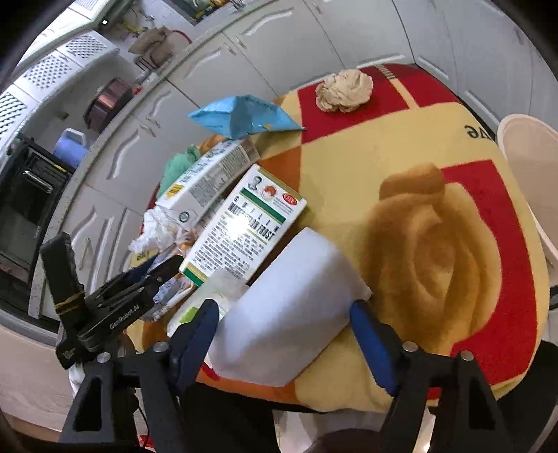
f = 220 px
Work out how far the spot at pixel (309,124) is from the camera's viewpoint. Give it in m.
approx. 0.216 metres
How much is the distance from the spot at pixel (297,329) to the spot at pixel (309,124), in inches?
approx. 8.5 inches
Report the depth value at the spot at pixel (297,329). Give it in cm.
approx. 10.0 centimetres
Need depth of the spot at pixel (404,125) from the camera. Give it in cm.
approx. 14.8 centimetres
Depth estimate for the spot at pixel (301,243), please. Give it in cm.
approx. 10.1 centimetres
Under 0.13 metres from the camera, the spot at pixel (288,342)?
yes
